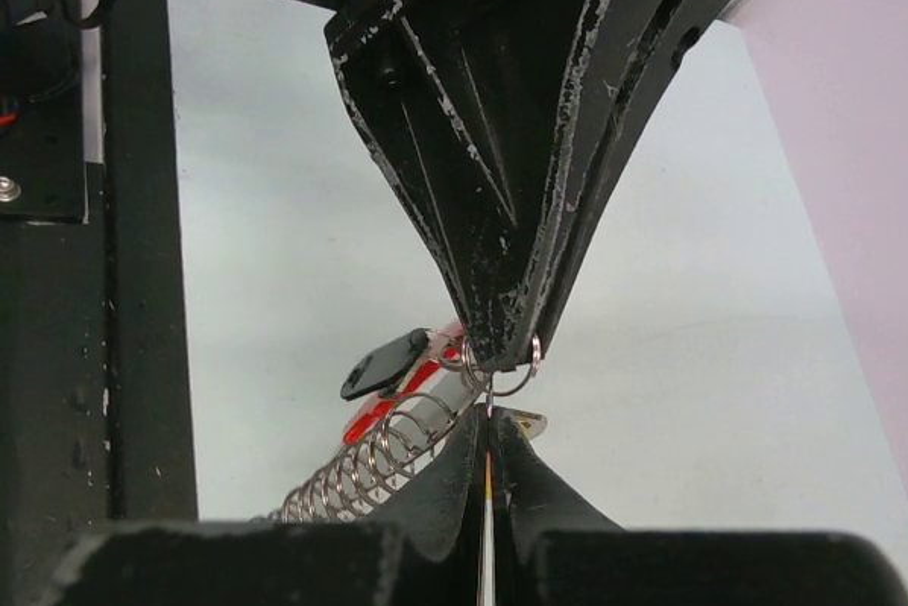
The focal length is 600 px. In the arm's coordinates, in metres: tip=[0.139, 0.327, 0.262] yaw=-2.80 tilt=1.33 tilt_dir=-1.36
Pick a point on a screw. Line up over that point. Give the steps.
Screw: pixel (8, 187)
Going straight down, the gripper lands at: (303, 527)
Offset right in the picture ~ -0.185 m
Offset up in the picture ~ 0.172 m
Picture right, in the arm's axes = (cos(yaw), sin(yaw)) = (cos(-2.80), sin(-2.80)) = (-0.942, -0.335)
Picture up, in the arm's axes = (-sin(yaw), cos(yaw)) = (0.335, -0.942)
Move = offset right * picture right + offset up * picture up = -0.185 * (-0.942, -0.335) + 0.172 * (0.335, -0.942) = (0.232, -0.100) m
Goal = tip + move = (0.139, 0.327) + (0.232, -0.100) = (0.371, 0.227) m
Length of the move = sqrt(0.232**2 + (-0.100)**2) = 0.253 m
Lined up before the move (within 0.02 m)? 0.253 >= 0.02, so no
